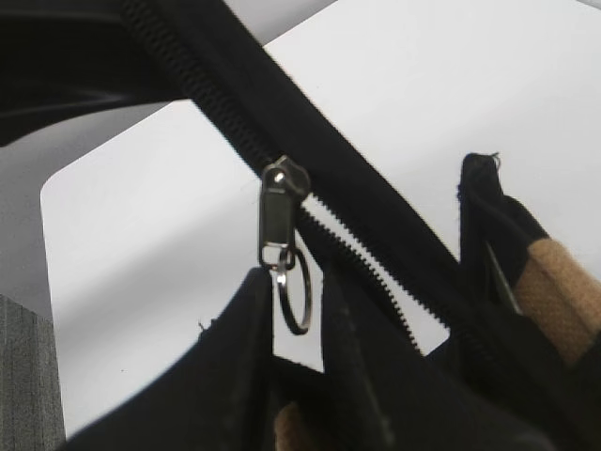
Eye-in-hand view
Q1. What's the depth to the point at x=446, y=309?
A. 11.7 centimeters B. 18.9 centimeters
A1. A.

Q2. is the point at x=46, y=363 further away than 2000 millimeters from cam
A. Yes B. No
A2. B.

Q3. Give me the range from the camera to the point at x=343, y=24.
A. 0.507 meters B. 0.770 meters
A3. A.

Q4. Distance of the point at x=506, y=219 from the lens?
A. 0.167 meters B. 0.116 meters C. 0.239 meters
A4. B.

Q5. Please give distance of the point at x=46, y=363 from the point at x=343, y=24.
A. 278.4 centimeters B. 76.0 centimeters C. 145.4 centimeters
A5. C.

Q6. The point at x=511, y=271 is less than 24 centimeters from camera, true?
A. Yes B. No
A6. A.

